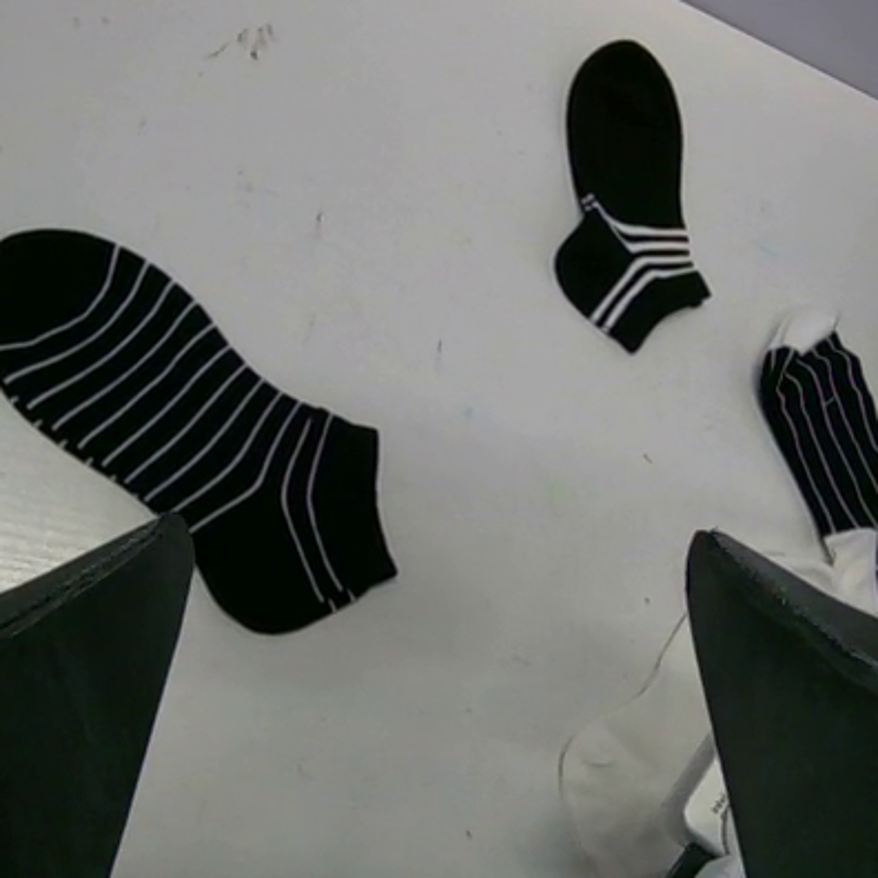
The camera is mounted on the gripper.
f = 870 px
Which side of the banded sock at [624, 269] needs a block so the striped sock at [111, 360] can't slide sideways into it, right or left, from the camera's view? left
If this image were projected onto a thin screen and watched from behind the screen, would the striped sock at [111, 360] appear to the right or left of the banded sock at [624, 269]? right
